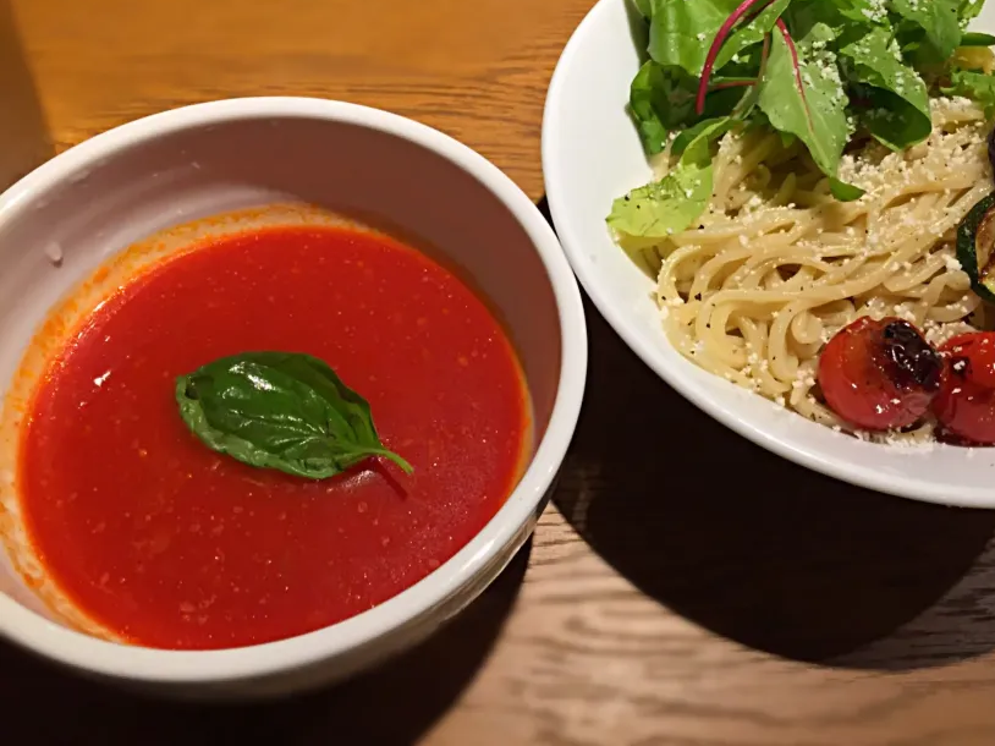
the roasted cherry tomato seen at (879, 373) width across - 29 mm
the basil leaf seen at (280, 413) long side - 54 mm
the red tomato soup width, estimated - 113 mm
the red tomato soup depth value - 289 mm
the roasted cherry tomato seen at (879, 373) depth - 321 mm
